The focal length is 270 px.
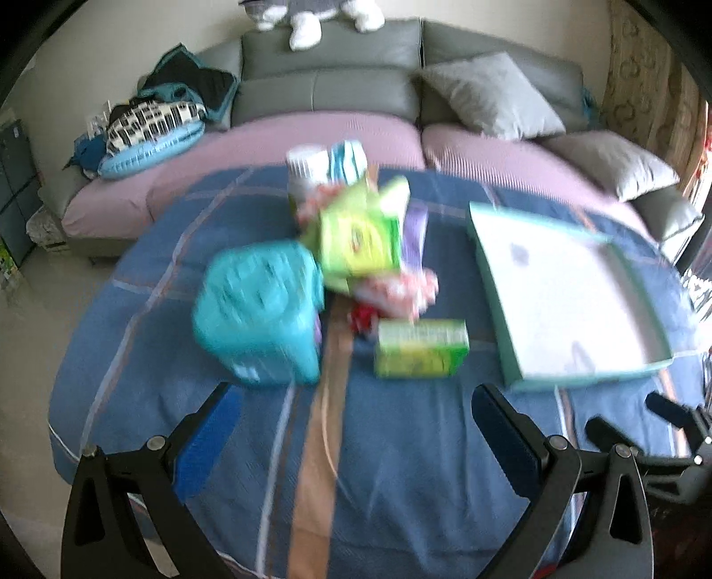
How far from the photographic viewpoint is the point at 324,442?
174 mm

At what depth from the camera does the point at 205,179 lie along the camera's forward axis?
0.46m

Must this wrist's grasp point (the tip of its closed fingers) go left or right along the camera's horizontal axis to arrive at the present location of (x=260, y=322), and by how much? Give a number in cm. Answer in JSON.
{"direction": "left", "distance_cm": 5.2}

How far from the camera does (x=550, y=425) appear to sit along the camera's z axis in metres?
0.17

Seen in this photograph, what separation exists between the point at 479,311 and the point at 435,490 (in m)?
0.17

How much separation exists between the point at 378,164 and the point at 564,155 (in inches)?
26.48

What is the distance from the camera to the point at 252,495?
0.14 m

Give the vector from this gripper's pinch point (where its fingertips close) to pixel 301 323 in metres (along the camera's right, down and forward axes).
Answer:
(-0.029, -0.025, 0.021)

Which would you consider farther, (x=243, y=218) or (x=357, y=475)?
(x=243, y=218)

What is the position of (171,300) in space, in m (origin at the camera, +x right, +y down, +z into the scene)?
(-0.204, -0.006, 0.255)

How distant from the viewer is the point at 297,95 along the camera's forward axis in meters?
0.80

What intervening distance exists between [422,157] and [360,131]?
19.0 centimetres

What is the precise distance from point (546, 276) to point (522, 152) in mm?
536

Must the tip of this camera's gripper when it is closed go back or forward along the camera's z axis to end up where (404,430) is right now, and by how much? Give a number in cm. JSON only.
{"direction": "forward", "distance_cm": 4.7}

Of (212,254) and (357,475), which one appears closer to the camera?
(357,475)

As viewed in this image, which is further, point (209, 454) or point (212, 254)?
point (212, 254)

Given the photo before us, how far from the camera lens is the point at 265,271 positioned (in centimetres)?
16.6

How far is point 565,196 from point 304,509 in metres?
0.71

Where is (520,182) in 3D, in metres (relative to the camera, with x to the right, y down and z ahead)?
(0.355, -0.265, 0.464)

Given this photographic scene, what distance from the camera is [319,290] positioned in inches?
6.69

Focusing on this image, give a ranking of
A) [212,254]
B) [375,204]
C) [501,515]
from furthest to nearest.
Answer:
1. [212,254]
2. [375,204]
3. [501,515]

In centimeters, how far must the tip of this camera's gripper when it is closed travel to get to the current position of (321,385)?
8.1

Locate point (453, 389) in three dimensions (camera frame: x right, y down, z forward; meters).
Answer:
(0.077, 0.064, 0.197)

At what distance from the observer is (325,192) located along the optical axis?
23.3 cm

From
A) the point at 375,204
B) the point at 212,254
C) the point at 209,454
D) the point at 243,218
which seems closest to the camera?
the point at 209,454

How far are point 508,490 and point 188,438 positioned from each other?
7.89 inches

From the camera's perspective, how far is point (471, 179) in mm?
432
